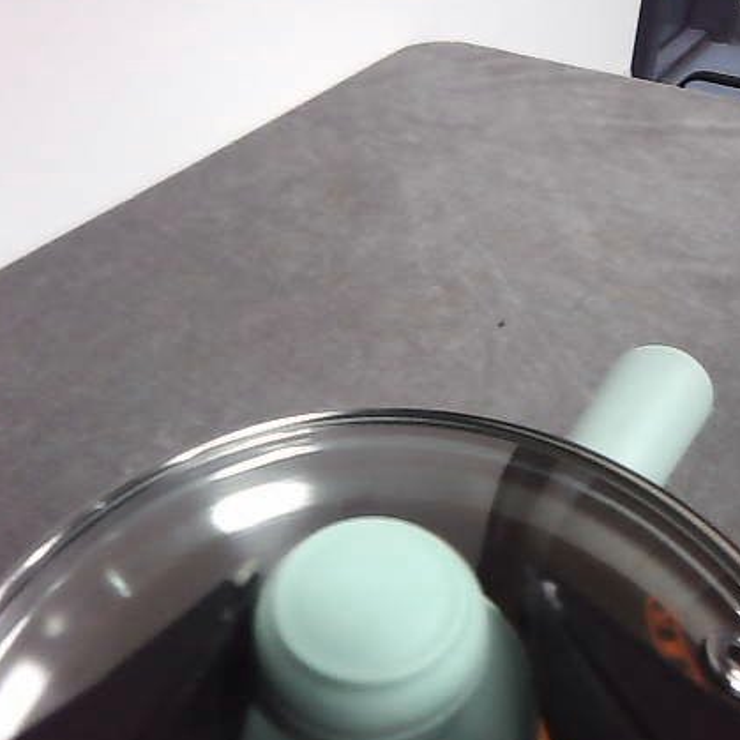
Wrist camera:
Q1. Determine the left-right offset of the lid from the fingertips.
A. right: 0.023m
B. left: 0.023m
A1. A

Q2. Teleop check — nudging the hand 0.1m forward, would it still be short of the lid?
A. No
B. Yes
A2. A

